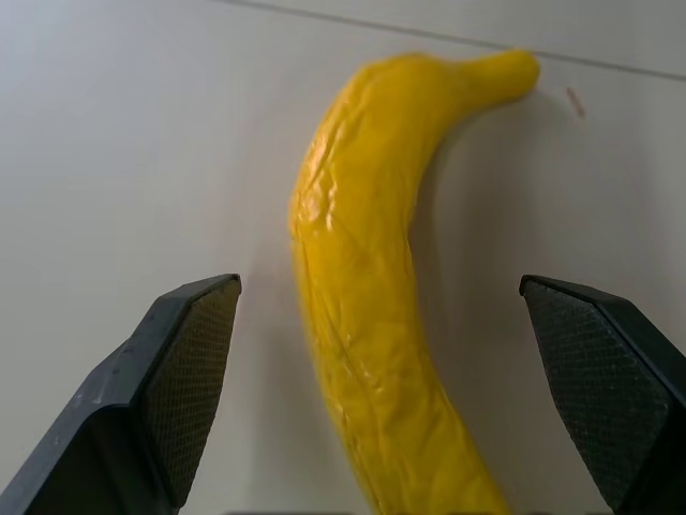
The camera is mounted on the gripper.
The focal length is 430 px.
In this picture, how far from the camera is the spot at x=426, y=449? ~7.8 centimeters
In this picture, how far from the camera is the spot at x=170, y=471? ~6.4 centimeters
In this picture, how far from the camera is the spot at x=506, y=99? ~13.8 centimeters
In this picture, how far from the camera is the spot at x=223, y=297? ~8.7 centimeters
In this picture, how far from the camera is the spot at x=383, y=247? ~9.0 centimeters
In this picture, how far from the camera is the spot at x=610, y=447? ~6.8 centimeters
